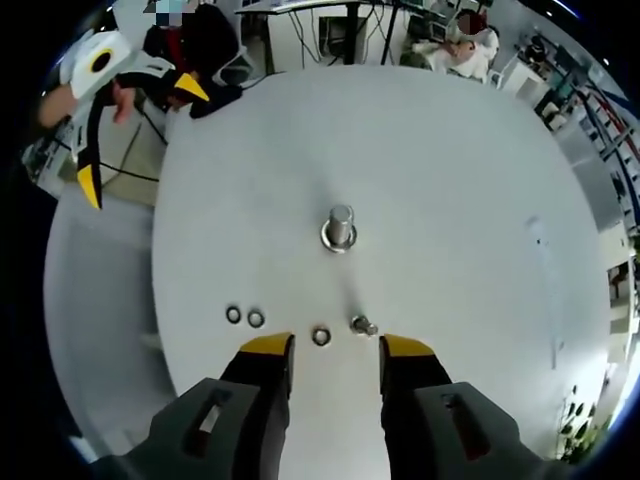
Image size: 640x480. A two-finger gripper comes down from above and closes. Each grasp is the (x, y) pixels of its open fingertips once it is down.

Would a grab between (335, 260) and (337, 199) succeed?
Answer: Yes

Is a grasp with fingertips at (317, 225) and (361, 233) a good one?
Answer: Yes

